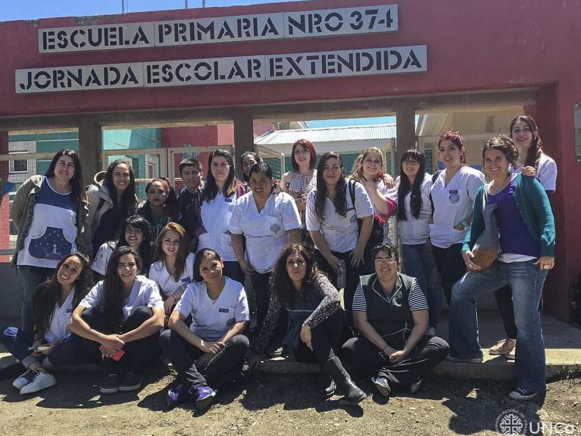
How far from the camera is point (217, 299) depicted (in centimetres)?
427

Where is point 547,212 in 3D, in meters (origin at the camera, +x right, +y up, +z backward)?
(1.73, 0.04, -3.48)

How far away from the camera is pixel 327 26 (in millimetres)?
5946

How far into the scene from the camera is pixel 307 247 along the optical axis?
4.47 m

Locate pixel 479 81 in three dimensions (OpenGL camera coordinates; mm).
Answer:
(2112, 1529, -5804)

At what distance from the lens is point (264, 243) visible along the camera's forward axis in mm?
4564

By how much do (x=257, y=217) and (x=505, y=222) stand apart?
200 centimetres

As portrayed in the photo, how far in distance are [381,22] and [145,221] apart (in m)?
3.43

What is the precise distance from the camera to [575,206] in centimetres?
562

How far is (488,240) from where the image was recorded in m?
3.67

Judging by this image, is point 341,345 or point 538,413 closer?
point 538,413

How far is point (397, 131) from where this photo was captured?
6.27 metres

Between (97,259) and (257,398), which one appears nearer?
(257,398)

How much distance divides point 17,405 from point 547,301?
5451 millimetres

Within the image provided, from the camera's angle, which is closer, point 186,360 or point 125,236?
point 186,360

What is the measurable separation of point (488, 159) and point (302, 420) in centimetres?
227

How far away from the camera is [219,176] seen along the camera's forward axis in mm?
4835

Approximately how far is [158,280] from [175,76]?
8.71 feet

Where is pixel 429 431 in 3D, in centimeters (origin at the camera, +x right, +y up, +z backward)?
(90, -139, -337)

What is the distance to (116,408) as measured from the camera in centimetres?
391

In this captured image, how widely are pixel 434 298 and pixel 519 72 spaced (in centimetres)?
291
